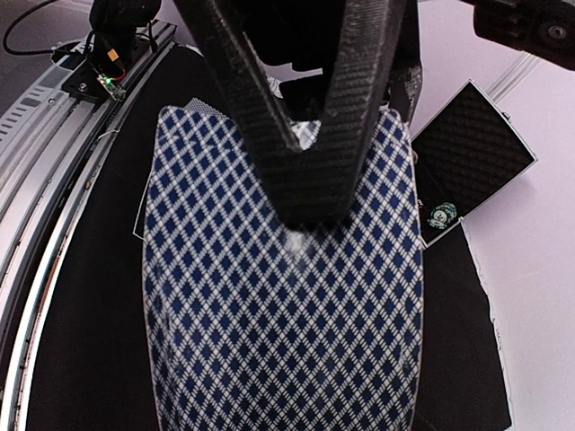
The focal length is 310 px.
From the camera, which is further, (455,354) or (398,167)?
(455,354)

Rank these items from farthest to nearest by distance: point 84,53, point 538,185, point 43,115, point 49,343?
1. point 538,185
2. point 84,53
3. point 43,115
4. point 49,343

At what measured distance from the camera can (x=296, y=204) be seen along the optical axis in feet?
0.205

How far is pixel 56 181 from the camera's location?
0.835 ft

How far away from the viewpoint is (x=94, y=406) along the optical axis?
0.166 m

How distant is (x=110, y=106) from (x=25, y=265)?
240 millimetres

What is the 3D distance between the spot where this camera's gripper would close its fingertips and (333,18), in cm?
12.7

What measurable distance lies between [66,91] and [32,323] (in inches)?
11.48

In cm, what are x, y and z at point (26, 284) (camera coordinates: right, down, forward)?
(-24.2, 6.5, 20.4)

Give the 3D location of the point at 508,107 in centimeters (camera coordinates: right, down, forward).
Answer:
(54.7, -26.6, 59.7)

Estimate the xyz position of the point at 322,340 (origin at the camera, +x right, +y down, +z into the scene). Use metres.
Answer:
(0.006, 0.025, 0.056)

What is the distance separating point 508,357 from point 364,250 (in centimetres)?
63.8

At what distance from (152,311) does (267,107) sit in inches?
1.90

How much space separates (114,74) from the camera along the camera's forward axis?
1.162ft

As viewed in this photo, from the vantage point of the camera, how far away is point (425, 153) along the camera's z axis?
0.606 metres

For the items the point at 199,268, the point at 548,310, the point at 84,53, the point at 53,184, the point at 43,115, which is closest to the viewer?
the point at 199,268

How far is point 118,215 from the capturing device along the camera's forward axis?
0.843ft

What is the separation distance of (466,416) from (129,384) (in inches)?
17.69

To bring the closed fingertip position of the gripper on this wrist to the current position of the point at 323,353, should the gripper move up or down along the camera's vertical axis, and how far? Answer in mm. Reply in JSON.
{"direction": "up", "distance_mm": 25}

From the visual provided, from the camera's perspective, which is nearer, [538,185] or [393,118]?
[393,118]

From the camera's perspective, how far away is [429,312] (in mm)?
416

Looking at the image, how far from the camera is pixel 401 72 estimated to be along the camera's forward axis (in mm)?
116

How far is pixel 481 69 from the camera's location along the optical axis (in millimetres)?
588

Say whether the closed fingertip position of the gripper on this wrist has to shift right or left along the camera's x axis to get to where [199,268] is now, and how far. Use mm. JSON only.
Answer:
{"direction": "left", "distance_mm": 19}

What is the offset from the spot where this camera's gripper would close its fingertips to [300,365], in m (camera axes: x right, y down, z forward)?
(0.001, -0.023, -0.039)

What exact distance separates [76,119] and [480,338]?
707 mm

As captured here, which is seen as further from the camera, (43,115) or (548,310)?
(548,310)
